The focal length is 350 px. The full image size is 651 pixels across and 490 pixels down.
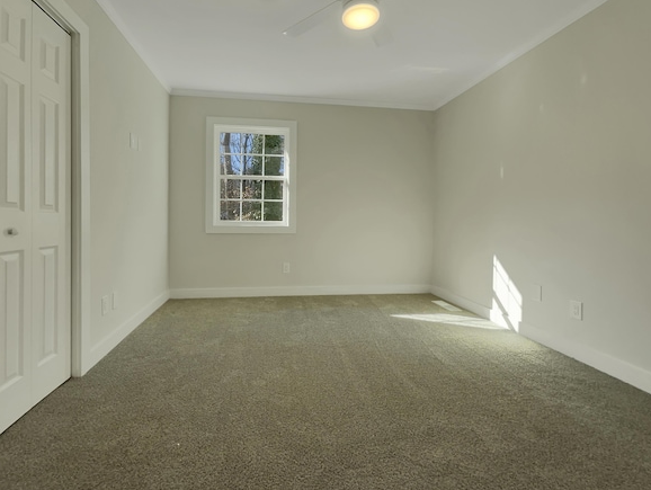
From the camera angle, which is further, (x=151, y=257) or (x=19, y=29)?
(x=151, y=257)

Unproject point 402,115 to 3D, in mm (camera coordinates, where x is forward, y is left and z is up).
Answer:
(4675, -1010, 1708)

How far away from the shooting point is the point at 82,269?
210 cm

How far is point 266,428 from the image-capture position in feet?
5.32

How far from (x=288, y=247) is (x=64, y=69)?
9.54 feet

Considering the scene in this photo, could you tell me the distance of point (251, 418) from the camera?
170 centimetres

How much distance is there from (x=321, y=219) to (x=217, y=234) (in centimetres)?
131

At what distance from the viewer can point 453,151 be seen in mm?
4291

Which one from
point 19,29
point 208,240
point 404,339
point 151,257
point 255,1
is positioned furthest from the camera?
point 208,240

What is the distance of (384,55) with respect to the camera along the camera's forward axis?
3256 mm

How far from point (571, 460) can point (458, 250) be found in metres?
2.90

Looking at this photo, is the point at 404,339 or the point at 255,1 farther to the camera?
the point at 404,339

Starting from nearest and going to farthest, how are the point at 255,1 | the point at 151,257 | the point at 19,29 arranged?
the point at 19,29 → the point at 255,1 → the point at 151,257

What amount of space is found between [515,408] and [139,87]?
12.1 feet

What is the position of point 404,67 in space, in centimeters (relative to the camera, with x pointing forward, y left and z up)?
(351, -78, 176)

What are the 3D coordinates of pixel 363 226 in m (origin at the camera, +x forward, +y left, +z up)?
(4.64, -0.49, 0.24)

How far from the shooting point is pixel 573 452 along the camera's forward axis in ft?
4.98

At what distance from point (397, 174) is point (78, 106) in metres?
3.58

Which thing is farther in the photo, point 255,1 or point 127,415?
point 255,1

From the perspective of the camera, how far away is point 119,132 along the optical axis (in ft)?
8.82

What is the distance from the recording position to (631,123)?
2223 millimetres

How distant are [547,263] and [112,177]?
3408mm

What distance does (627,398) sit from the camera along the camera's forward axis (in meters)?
2.03
